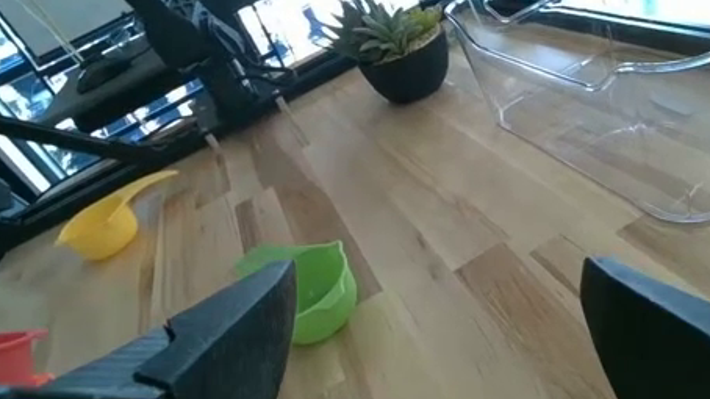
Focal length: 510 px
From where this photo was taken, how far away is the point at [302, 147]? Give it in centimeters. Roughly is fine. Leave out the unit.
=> 58
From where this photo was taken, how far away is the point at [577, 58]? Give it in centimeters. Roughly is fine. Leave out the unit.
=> 48
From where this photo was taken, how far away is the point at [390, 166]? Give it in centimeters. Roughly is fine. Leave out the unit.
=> 46
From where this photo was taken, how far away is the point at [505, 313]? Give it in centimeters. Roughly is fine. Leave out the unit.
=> 28
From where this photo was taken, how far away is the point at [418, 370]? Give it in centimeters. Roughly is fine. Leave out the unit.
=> 28
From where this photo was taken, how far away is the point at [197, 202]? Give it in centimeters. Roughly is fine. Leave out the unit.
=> 58
